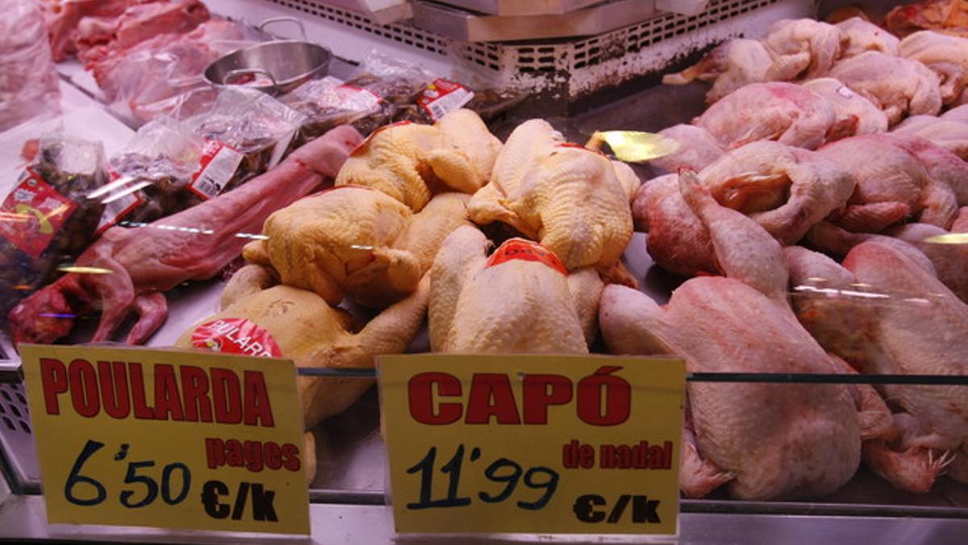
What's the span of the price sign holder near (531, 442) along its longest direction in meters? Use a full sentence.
The overall length of the price sign holder near (531, 442) works out to 0.21 m.
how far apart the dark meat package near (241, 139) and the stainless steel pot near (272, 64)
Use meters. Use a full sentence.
The estimated distance from the stainless steel pot near (272, 64) to the dark meat package near (241, 139) is 0.38 m.
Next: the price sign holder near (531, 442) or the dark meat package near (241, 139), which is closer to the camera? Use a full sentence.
Of the price sign holder near (531, 442) and the dark meat package near (241, 139), the camera is closer to the price sign holder.
